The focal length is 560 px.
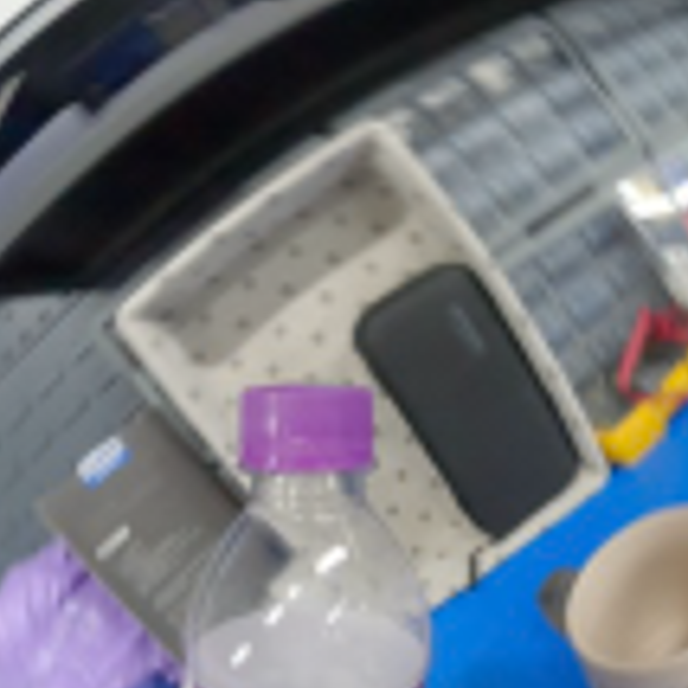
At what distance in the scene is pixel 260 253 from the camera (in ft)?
1.55

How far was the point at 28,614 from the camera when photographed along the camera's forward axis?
41.5 centimetres

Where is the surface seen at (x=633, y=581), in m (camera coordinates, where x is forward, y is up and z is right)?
(0.238, -0.109, 0.149)

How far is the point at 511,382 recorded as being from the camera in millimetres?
421

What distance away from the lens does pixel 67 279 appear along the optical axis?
1.788 feet

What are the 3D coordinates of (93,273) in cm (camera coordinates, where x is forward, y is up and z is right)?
(61.8, 9.7, -28.9)

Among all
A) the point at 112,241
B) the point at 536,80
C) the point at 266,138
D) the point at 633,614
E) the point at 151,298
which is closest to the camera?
the point at 633,614

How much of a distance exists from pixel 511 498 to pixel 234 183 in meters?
0.47

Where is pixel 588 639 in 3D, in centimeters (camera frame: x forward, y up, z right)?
(21.0, -12.4, 11.4)

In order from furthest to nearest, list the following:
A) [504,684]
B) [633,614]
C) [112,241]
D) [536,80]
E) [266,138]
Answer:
[266,138], [112,241], [536,80], [504,684], [633,614]

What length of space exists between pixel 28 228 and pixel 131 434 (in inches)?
7.71

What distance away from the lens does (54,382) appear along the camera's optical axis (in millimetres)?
646

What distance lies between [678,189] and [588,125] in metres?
0.11

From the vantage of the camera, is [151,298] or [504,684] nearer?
[504,684]

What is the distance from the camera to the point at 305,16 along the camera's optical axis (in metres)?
0.35

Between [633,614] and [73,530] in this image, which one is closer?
[633,614]

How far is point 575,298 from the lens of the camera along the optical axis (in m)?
0.53

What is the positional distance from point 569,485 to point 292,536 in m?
0.40

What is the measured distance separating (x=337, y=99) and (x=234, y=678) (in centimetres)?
67.4

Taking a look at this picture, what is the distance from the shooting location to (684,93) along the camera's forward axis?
51.9cm

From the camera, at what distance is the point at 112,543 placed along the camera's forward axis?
421mm

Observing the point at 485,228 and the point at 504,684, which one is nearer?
the point at 504,684

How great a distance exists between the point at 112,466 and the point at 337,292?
239 millimetres
